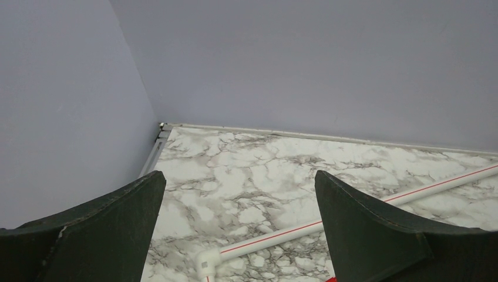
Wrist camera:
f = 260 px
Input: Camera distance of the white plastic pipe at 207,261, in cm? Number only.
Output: 47
